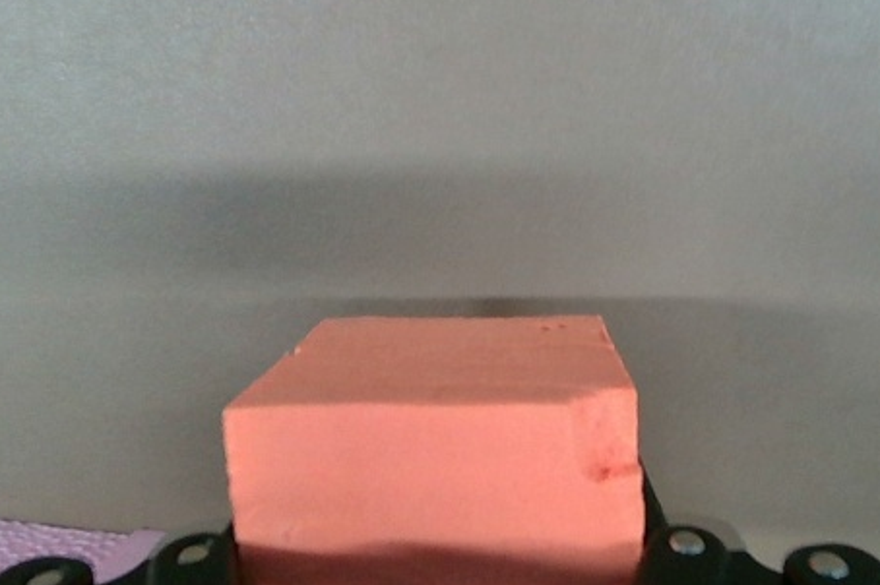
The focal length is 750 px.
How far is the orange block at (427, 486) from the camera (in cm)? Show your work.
Physical size ≈ 6.3 cm
Endpoints: (231, 486), (640, 486)
Size in pixels = 640 − 231 = 409 px
Distance from the camera = focal length × physical size ÷ size in pixels = 750 × 6.3 ÷ 409 = 11.6 cm
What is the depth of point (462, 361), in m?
0.14
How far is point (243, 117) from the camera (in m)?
0.21
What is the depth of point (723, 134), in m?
0.20
